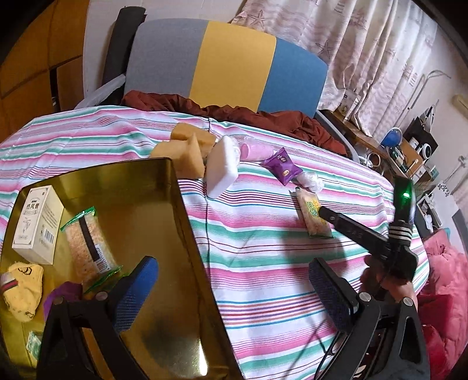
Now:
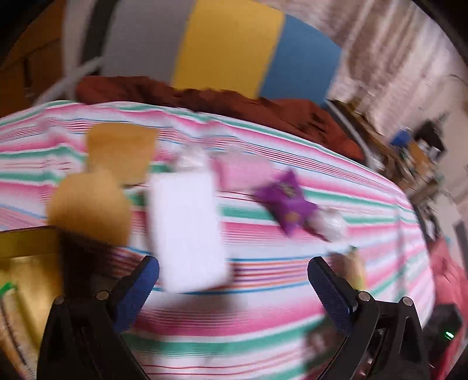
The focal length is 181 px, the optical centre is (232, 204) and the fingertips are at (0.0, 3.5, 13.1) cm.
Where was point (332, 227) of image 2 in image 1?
[312, 181]
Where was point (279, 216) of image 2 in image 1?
[278, 174]
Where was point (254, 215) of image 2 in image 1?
[262, 173]
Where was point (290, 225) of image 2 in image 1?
[284, 179]
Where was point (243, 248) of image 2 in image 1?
[258, 186]
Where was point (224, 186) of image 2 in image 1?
[244, 158]
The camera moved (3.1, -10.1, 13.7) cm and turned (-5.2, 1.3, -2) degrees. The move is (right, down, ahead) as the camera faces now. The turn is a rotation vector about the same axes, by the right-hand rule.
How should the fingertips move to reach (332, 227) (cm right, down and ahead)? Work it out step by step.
In image 1: (312, 181)
Lens distortion: too large to triangulate
Estimated depth ≈ 19.8 cm
Right of the camera ≈ 12.4 cm
Down from the camera ≈ 2.8 cm
From the fingertips = (right, down, depth) − fingertips = (12.4, 2.8, 19.8) − (0.0, 3.5, 13.1) = (12.4, -0.7, 6.7) cm
Is that point where the fingertips would close? no
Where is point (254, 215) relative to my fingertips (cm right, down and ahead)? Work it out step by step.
In image 1: (262, 173)
Lens distortion: small
Corrected for the turn = (262, 173) rotated by (5.2, -1.3, 2) degrees = (260, 157)
Disparity in y = 157 − 215 = -58 px
Pixels from centre = 157 − 204 = -47 px
Depth = (focal length × move down − pixels from centre × move ahead) ÷ disparity = (181 × (-10.1) − (-47) × 13.7) ÷ (-58) = (-1828.1 − (-643.9)) ÷ (-58) = -1184.2 ÷ (-58) = 20.4 cm
Right of the camera = (x − centre x) × depth ÷ focal length = (254 − 232) × 20.4 ÷ 181 = 2.5 cm
Down from the camera = (y − centre y) × depth ÷ focal length = (215 − 204) × 20.4 ÷ 181 = 1.2 cm
From the fingertips = (right, down, depth) − fingertips = (2.5, 1.2, 20.4) − (0.0, 3.5, 13.1) = (2.5, -2.3, 7.3) cm
Is that point where the fingertips would close? no
